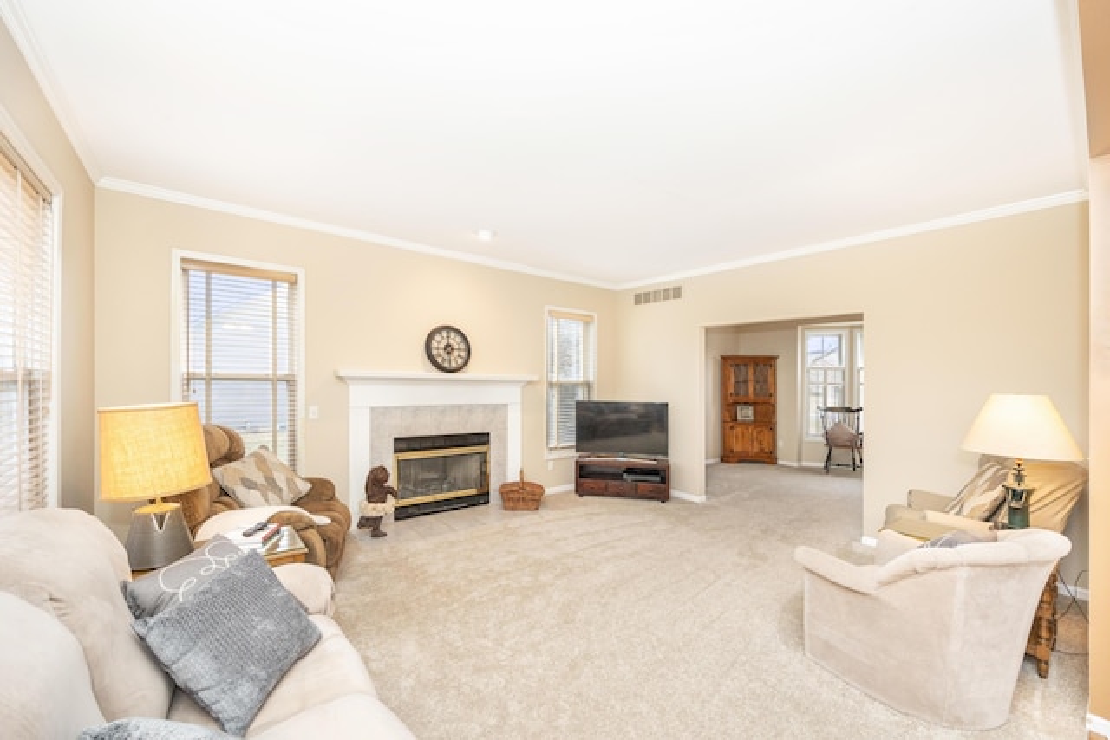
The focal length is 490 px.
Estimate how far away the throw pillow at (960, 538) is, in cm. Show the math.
Edges: (922, 544), (996, 534)
True size ≈ 32.3 cm
Size in the image = √((996 - 922)² + (544 - 534)²) = 75 px
Depth = focal length · true size / size in the image = 490 · 32.3 / 75 = 211.0 cm
